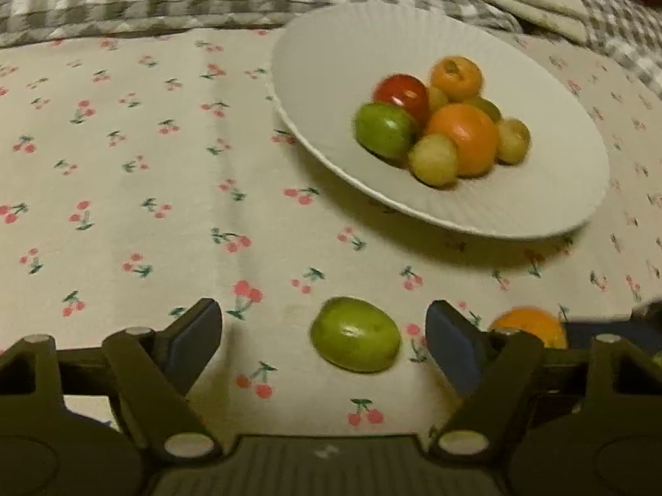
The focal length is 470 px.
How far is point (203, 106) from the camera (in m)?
0.263
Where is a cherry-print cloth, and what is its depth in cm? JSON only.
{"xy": [50, 184], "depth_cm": 21.1}
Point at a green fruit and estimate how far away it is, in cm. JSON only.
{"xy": [355, 334], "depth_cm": 17.1}
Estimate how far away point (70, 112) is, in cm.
24.5
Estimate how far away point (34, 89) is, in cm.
25.3
